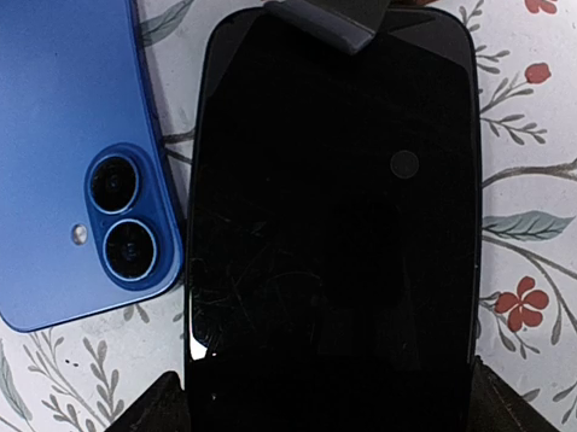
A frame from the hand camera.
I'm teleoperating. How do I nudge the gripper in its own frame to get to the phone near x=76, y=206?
left: 0.068 m / up: 0.039 m / forward: 0.025 m
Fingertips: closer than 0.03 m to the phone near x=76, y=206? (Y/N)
N
